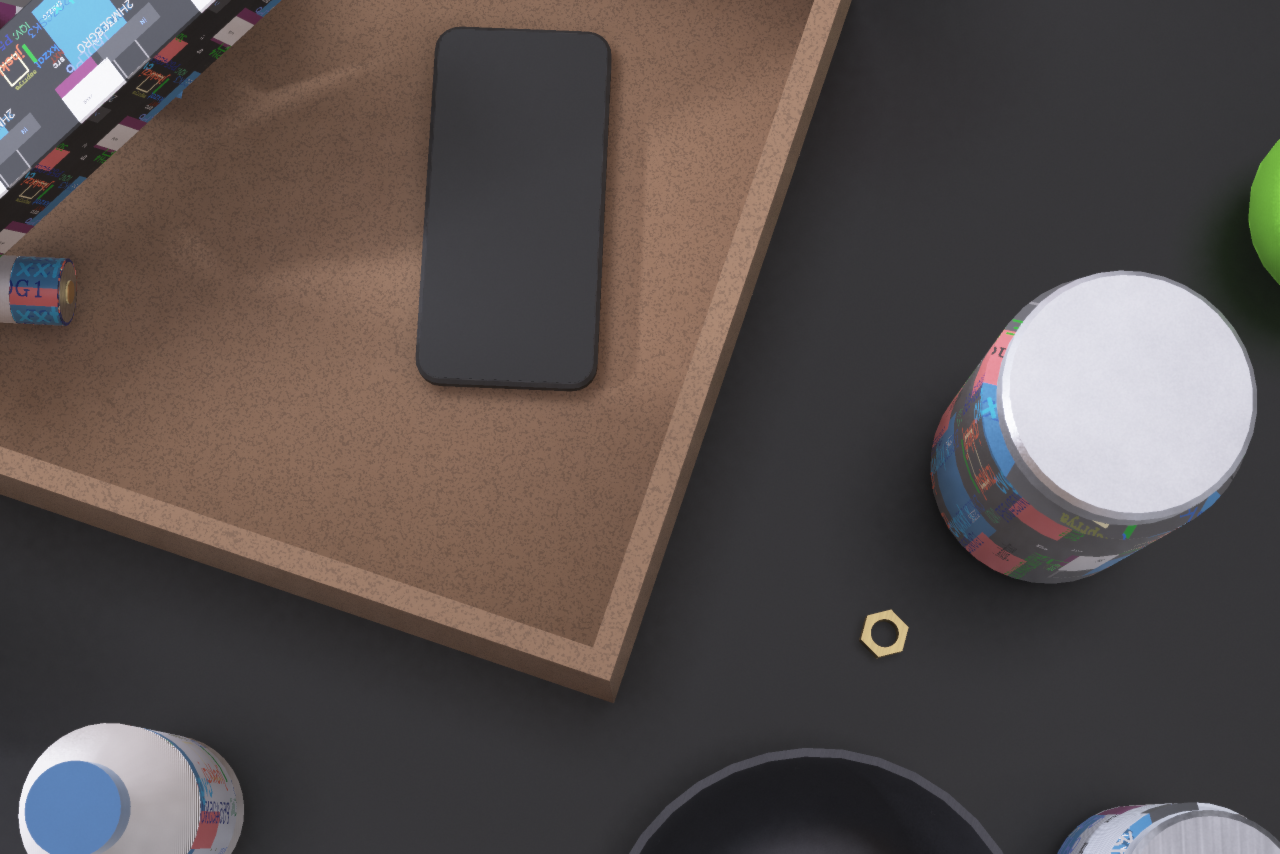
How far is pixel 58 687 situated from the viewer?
0.792m

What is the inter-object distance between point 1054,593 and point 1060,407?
6.17 inches

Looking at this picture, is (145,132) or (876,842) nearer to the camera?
(876,842)

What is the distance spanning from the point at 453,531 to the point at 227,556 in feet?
0.375

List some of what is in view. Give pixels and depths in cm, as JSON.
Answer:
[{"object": "jar", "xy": [1094, 427], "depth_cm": 65.9}, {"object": "bottle", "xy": [130, 795], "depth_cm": 66.9}]

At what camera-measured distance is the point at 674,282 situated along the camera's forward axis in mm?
819

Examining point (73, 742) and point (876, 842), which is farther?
point (876, 842)

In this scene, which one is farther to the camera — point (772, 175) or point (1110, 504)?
point (772, 175)

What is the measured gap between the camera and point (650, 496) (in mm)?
684

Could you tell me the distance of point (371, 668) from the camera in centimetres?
79.3

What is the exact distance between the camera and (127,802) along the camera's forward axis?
66.1cm

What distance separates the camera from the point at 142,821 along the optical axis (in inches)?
26.46

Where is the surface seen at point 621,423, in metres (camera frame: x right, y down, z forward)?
(-0.007, -0.001, 0.808)

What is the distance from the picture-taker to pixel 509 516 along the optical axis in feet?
2.628

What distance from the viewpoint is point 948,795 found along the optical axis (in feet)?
2.378

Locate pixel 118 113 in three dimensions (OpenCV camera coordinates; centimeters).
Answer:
(-18.2, -11.0, 73.2)

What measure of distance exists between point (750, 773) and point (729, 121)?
0.261 meters

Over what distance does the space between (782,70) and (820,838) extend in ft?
0.988
